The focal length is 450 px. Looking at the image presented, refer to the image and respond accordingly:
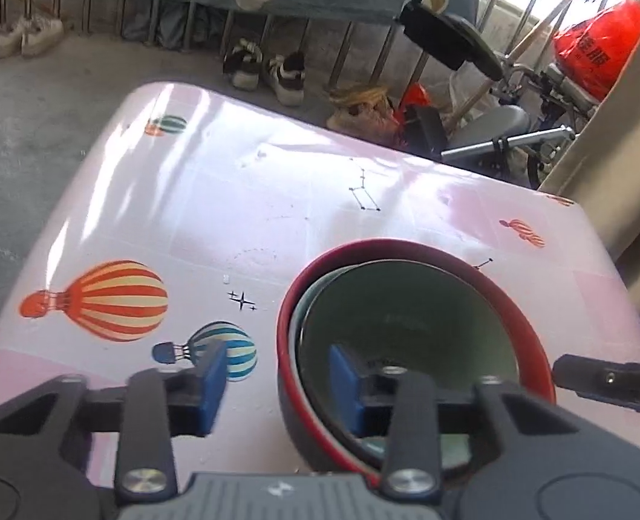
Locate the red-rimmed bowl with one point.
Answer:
(526, 334)

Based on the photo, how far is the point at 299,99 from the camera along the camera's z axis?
1.455m

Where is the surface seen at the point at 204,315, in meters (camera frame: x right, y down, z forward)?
(-0.071, 0.035, 0.271)

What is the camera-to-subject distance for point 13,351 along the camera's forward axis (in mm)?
207

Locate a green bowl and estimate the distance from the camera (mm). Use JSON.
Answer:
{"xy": [420, 322], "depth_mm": 230}

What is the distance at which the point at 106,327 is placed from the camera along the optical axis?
240 millimetres

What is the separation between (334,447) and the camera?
0.516 feet

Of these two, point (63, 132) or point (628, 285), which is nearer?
point (628, 285)

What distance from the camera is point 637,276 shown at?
2.027 feet

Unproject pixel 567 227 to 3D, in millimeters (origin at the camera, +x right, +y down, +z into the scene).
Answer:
(304, -36, 492)

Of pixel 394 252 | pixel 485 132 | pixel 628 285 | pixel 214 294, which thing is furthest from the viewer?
pixel 485 132

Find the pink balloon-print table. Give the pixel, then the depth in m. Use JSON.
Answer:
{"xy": [215, 207], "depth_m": 0.335}

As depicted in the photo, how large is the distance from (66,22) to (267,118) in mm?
1713

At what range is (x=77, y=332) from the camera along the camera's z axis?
23.1cm

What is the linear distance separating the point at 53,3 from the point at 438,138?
1.699 meters

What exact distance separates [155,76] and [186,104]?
115.4 centimetres

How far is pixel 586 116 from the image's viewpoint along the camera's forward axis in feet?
3.192

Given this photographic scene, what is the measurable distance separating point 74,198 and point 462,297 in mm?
274

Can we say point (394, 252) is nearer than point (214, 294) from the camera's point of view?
Yes

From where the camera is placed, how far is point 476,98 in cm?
137.4
